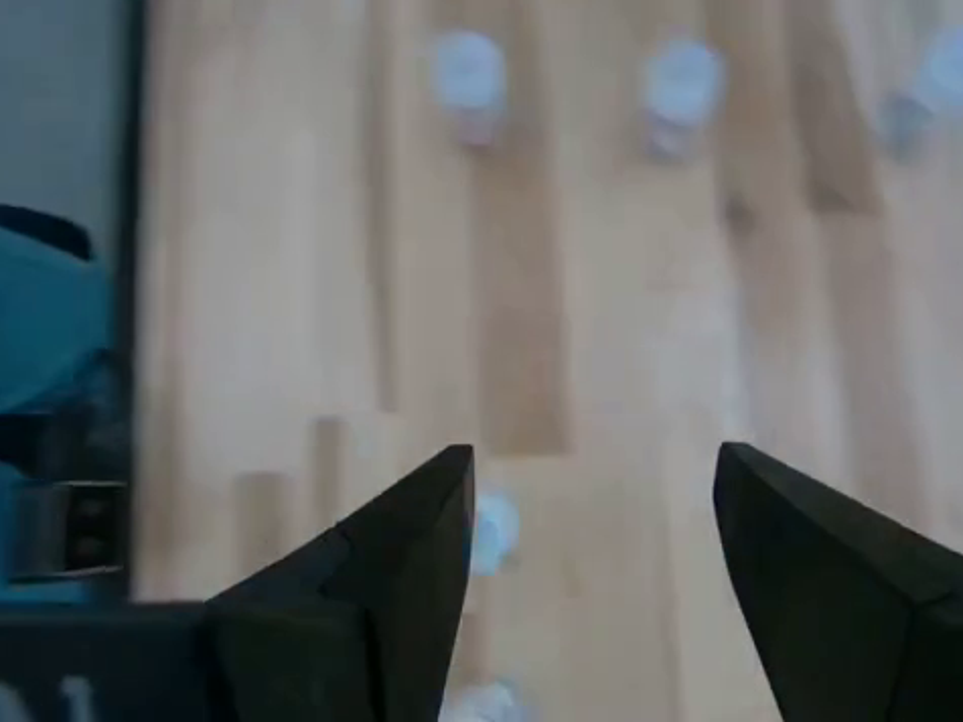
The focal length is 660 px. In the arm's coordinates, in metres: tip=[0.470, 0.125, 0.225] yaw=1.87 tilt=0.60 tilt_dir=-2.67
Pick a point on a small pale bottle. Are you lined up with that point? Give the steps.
Small pale bottle: pixel (493, 530)
Going straight down, the gripper lands at: (604, 503)
Gap right in the picture: about -0.055 m
Gap up in the picture: about -0.012 m
Picture right, in the arm's axes = (cos(yaw), sin(yaw)) = (cos(1.87), sin(1.87)) = (-0.295, 0.956)
Picture up, in the arm's axes = (-sin(yaw), cos(yaw)) = (-0.956, -0.295)
Move = gap right * picture right + gap up * picture up = -0.055 * (-0.295, 0.956) + (-0.012) * (-0.956, -0.295) = (0.028, -0.049) m
Goal = tip + move = (0.470, 0.125) + (0.028, -0.049) = (0.498, 0.076) m
Distance to move = sqrt(0.028^2 + (-0.049)^2) = 0.056 m
Lined up (within 0.02 m)? 0.056 >= 0.02, so no
